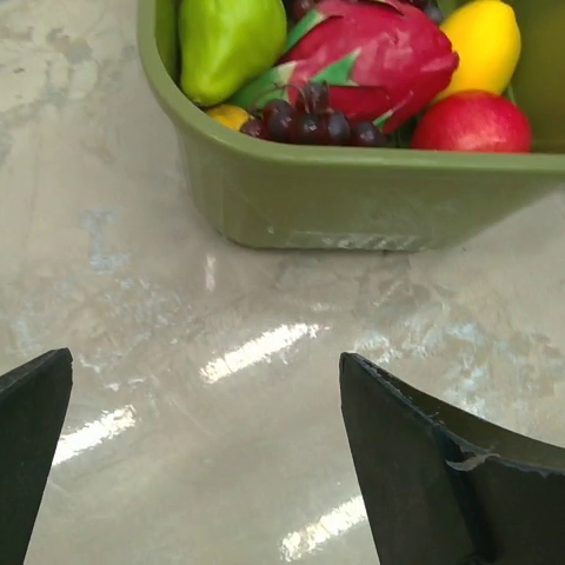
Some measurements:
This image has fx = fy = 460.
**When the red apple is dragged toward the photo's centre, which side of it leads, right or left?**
Left.

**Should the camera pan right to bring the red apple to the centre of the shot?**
Yes.

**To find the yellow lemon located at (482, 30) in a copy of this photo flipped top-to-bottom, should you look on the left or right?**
Right.

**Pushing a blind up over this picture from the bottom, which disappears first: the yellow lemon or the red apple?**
The red apple.

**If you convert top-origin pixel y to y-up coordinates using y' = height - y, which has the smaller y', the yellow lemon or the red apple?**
The red apple.

